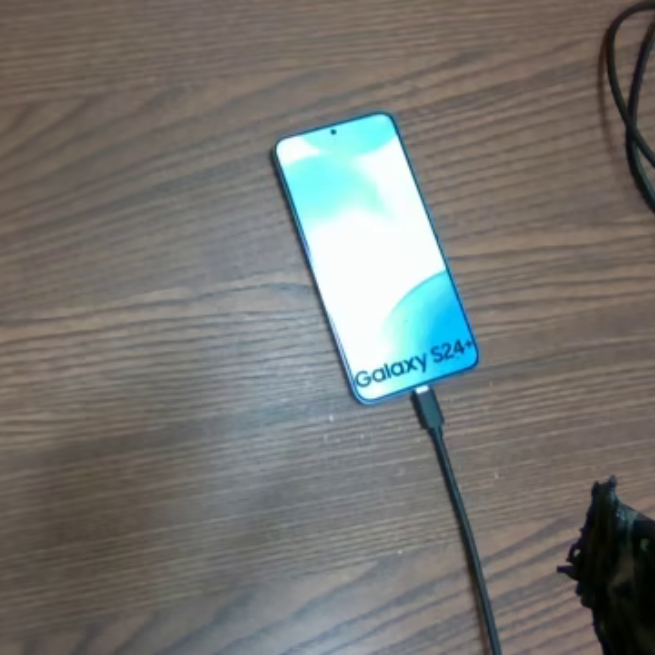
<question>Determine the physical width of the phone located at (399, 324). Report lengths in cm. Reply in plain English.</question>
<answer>Just about 7.4 centimeters.</answer>
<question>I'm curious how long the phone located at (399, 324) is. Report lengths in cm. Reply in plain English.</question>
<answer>I make the phone located at (399, 324) about 15.4 centimeters.</answer>
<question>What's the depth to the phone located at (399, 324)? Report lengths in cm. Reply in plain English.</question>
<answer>32.7 centimeters from the camera.</answer>
